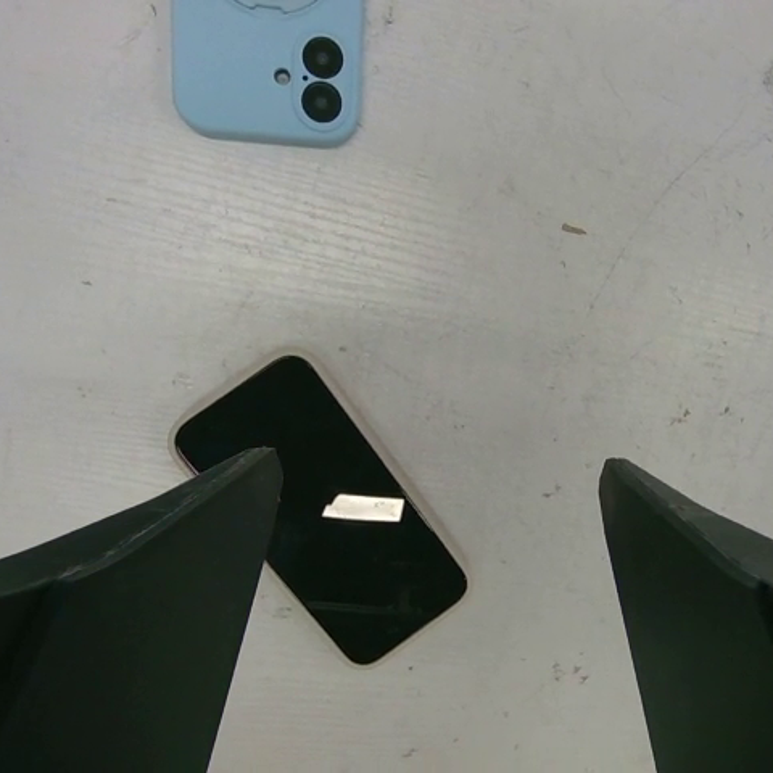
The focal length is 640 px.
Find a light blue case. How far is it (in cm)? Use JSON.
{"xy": [231, 44], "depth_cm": 25.7}
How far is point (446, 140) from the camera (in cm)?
28.6
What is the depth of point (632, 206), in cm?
30.8
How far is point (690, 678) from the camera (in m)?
0.09
